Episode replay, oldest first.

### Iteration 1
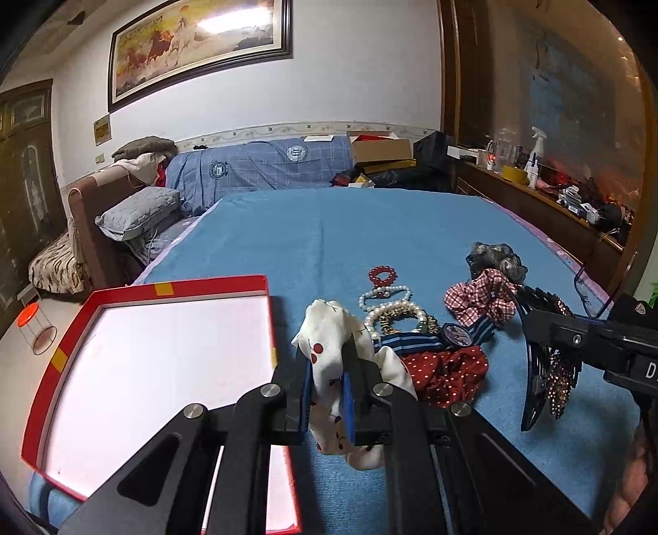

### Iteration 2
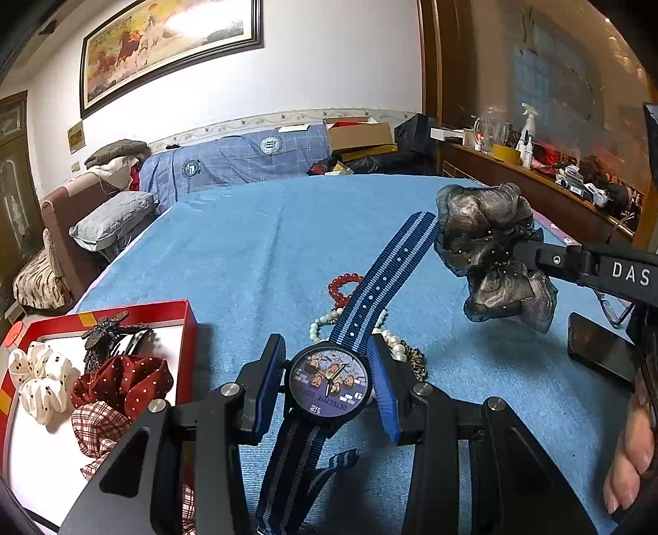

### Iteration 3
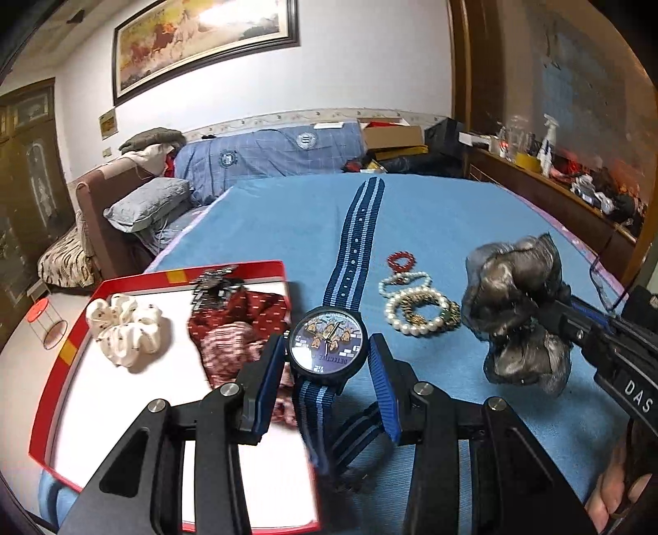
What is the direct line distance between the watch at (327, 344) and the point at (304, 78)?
78.9 inches
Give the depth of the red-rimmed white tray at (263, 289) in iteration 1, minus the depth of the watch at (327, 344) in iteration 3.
7.5 inches
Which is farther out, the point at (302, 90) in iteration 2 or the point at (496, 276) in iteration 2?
the point at (302, 90) in iteration 2
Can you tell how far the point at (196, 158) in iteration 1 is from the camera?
62.2 inches
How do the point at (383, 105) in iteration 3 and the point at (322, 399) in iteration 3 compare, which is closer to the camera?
the point at (322, 399) in iteration 3
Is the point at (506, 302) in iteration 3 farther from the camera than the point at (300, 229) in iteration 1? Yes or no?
no
